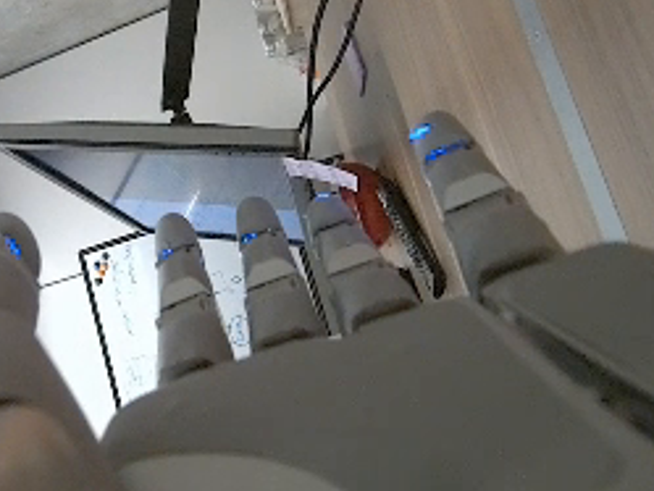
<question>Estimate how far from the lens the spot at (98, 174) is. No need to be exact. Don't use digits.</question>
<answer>Twenty-eight inches.</answer>
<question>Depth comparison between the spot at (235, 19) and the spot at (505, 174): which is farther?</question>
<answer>The spot at (235, 19).</answer>
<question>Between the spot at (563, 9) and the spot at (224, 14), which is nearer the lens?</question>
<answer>The spot at (563, 9).</answer>
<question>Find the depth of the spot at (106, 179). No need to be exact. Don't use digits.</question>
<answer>Twenty-nine inches.</answer>
